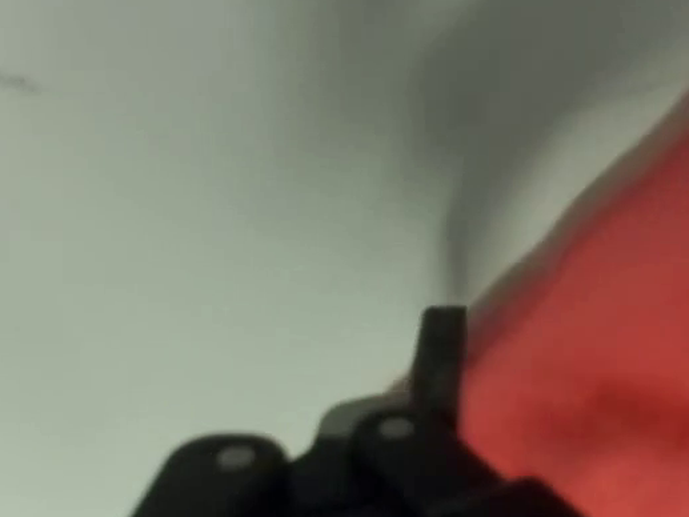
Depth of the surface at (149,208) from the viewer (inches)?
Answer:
Roughly 7.4 inches.
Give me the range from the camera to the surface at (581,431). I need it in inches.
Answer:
About 7.1 inches.
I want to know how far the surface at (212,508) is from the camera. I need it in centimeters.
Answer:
The camera is 10.8 centimeters from the surface at (212,508).
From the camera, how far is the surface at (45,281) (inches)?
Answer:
Close to 8.3 inches.
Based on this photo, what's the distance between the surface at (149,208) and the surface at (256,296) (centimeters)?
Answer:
Close to 2.6 centimeters.
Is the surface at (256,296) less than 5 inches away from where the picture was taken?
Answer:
no
